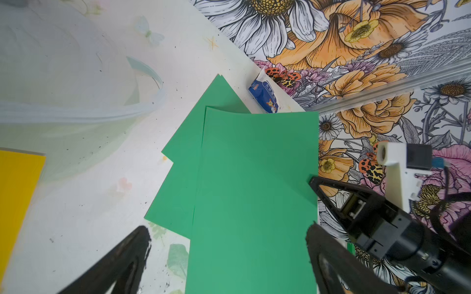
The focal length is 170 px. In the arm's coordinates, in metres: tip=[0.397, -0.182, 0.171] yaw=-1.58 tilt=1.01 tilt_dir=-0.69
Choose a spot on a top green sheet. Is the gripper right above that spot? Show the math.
Top green sheet: at (255, 207)
Going straight down, the gripper lands at: (137, 210)
Gap right in the picture ≈ 0.161 m
Gap up in the picture ≈ -0.006 m
Picture right, in the arm's axes = (cos(yaw), sin(yaw)) = (cos(-1.58), sin(-1.58)) = (-0.009, -1.000)
Picture up, in the arm's axes = (-sin(yaw), cos(yaw)) = (1.000, -0.009)
Move = gap right × picture right + gap up × picture up = 0.161 × (-0.009, -1.000) + (-0.006) × (1.000, -0.009) = (-0.007, -0.161) m
Target = tip + move = (0.397, -0.182) + (-0.007, -0.161) = (0.390, -0.343) m
Distance to move = √((-0.007)² + (-0.161)²) = 0.161 m
Lined up (within 0.02 m)? 0.161 ≥ 0.02, so no
